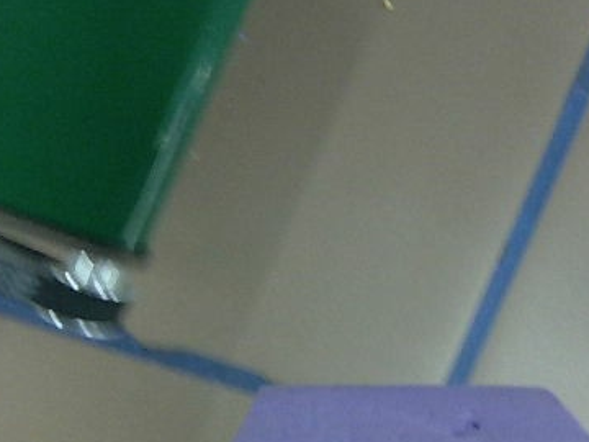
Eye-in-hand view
<question>Estimate how far from the lens point (190, 352) is. Report lengths in m. Leave out the unit.</question>
<answer>0.309</answer>
<question>what depth is point (323, 103) at
Report lengths in m. Leave out the unit.</question>
<answer>0.300</answer>
<question>How far off is point (444, 298) from whoever took this picture (m)? Leave out the unit.</question>
<answer>0.320</answer>
<question>Please report the distance between the lens and point (476, 351). Report lengths in m. Leave out the unit.</question>
<answer>0.327</answer>
<question>What distance separates point (323, 103) from point (440, 185) (m)? Leave out the unit.</question>
<answer>0.059</answer>
<question>Say how far point (190, 352) is from point (476, 351). Report lengths in m. Leave out the unit.</question>
<answer>0.123</answer>
<question>In this picture, how far from the camera is point (187, 347) (m)? Leave out the unit.</question>
<answer>0.309</answer>
<question>In the actual world, point (584, 321) is how far from point (187, 347) (m)? Leave out the unit.</question>
<answer>0.176</answer>
